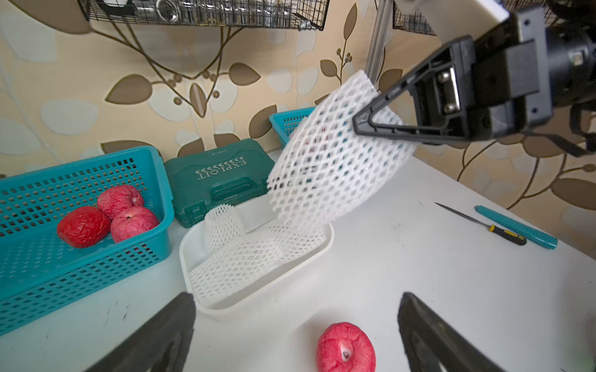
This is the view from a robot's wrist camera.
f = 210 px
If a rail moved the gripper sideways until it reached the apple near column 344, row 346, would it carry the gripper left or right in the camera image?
Right.
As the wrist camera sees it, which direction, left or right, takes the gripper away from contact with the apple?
Left.
